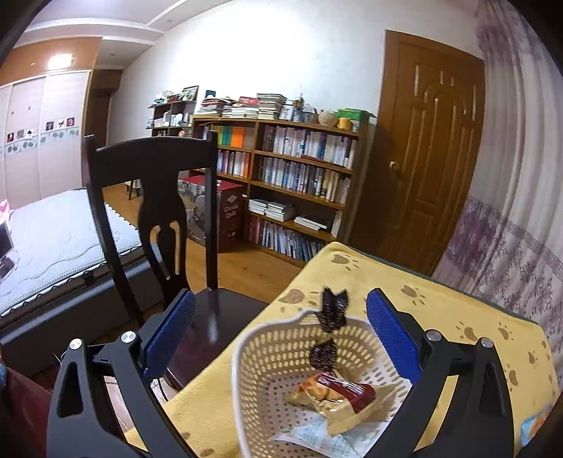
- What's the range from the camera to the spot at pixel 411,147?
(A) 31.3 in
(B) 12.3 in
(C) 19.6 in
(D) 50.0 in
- (D)
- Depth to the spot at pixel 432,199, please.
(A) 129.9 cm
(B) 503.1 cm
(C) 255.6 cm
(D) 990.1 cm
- (A)
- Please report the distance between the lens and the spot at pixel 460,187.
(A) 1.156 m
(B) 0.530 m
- (A)
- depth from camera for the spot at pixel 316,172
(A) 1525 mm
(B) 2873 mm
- (A)
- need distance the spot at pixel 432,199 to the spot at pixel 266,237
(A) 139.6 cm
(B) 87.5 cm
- (A)
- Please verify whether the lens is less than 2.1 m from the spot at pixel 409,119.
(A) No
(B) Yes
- (B)
